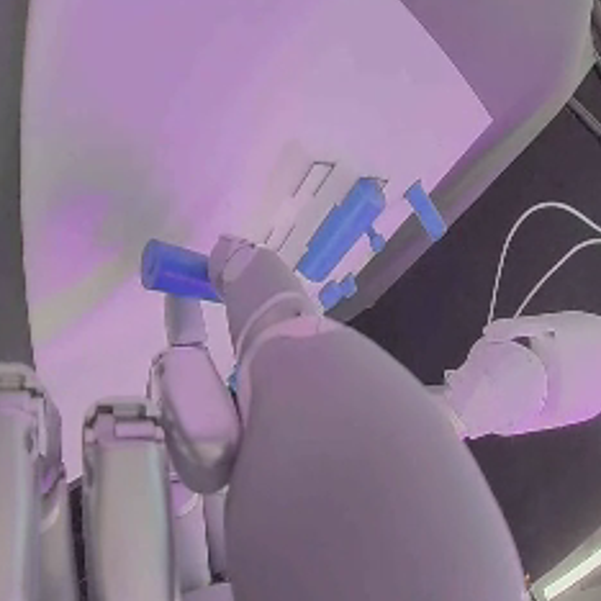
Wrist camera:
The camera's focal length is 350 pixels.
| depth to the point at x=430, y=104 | 209 millimetres |
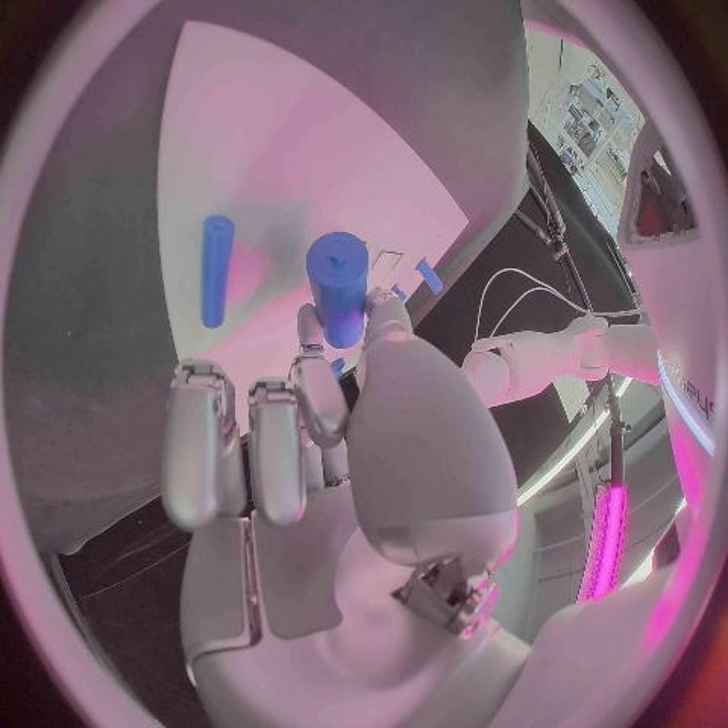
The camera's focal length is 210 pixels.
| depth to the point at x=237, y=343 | 149 millimetres |
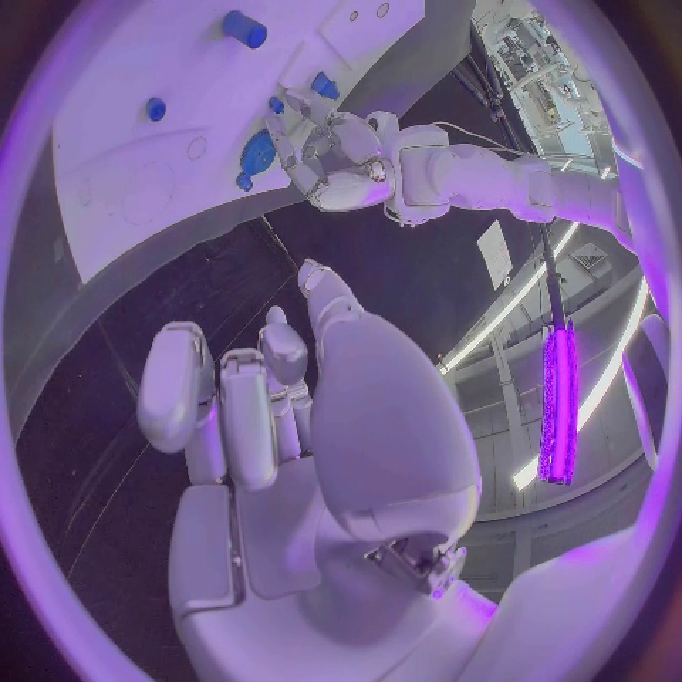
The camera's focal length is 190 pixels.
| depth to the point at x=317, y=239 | 960 millimetres |
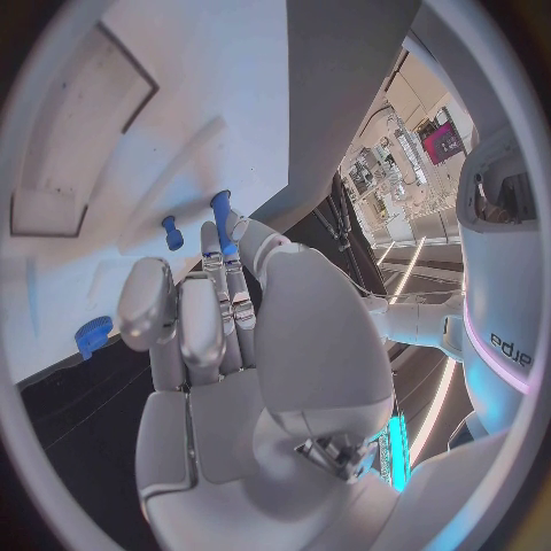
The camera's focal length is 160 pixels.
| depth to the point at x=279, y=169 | 172 millimetres |
